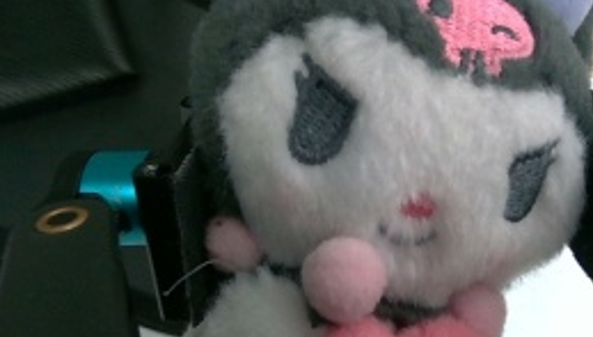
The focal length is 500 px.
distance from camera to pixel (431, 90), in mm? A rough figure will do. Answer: 71 mm
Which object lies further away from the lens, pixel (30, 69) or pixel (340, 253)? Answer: pixel (30, 69)
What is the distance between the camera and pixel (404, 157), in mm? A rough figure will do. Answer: 70 mm
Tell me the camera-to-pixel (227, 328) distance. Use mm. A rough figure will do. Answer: 76 mm
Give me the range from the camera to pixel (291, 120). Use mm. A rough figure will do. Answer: 74 mm
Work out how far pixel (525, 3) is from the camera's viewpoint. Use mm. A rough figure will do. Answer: 77 mm
